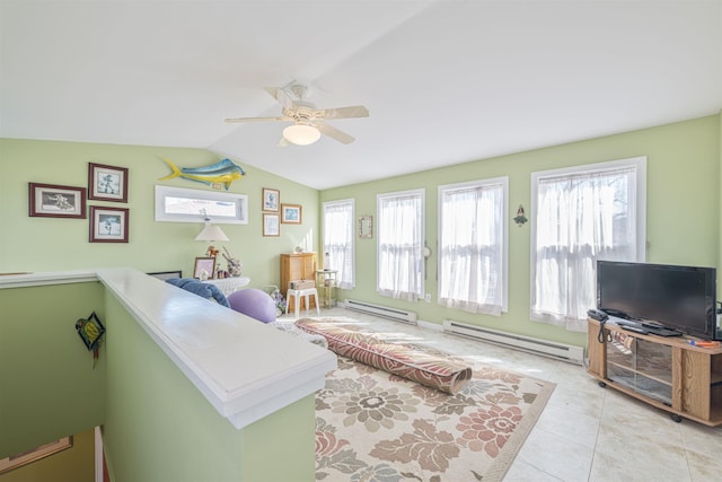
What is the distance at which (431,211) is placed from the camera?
416 cm

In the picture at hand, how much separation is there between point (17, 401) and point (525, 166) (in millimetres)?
4772

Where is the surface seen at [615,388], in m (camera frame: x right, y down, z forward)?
(2.13, 1.23, 2.40)

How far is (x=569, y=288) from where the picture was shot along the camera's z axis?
9.82 ft

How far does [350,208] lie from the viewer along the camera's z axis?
17.4 feet

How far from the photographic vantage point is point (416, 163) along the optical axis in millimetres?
3984

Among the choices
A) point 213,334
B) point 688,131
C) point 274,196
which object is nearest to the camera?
point 213,334

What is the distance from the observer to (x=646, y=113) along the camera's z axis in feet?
7.89

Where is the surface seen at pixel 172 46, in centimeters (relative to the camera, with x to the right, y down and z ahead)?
(-122, -125, 185)

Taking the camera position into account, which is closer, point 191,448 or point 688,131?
point 191,448

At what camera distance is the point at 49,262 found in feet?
10.5

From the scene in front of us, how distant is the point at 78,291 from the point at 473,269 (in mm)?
3843

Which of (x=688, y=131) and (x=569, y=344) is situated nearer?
(x=688, y=131)

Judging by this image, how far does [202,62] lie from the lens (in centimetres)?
207

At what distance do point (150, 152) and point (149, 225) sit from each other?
0.97 m

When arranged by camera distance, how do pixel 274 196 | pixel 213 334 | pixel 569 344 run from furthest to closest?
pixel 274 196
pixel 569 344
pixel 213 334

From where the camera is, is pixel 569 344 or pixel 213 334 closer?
pixel 213 334

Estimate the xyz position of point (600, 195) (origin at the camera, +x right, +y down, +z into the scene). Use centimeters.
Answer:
(235, -44, 282)

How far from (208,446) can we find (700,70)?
3289mm

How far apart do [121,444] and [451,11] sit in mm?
3157

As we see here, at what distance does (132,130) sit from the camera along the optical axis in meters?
3.23

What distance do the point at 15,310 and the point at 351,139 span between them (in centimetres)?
263

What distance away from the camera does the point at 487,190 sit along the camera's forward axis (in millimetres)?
3588
